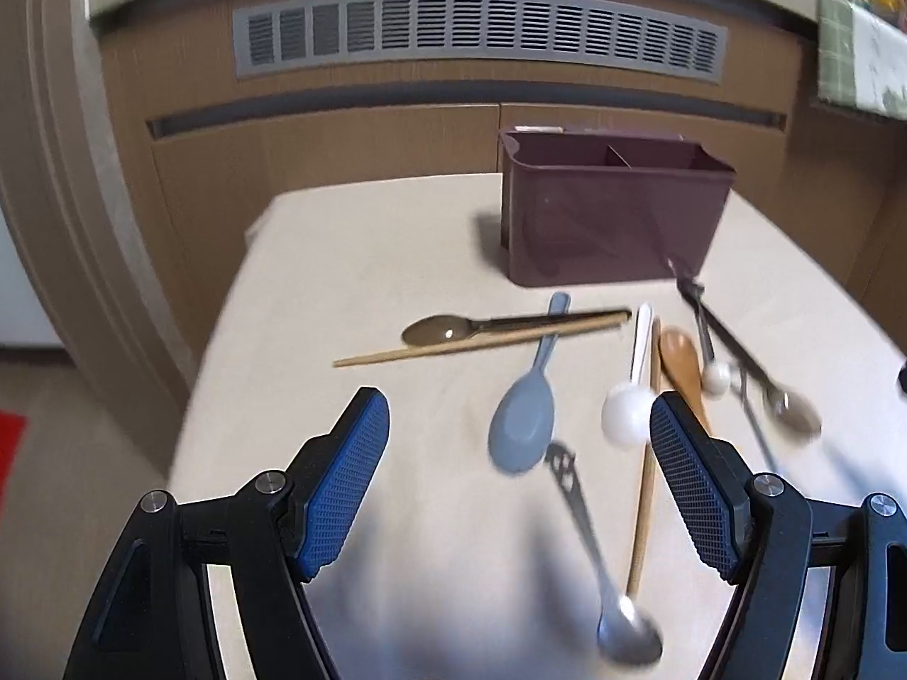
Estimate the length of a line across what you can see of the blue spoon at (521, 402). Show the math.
True size ≈ 3.0 cm
Edges: (502, 399), (554, 408)
Size in the image = √((554 − 502)² + (408 − 399)²) = 53 px
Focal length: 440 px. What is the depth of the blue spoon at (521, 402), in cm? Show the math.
Depth = focal length × true size / size in the image = 440 × 3.0 / 53 = 24.9 cm
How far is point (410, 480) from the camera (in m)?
0.209
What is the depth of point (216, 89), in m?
0.373
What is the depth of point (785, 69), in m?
0.499
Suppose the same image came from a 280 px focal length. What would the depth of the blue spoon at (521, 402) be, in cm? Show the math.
Depth = focal length × true size / size in the image = 280 × 3.0 / 53 = 15.8 cm
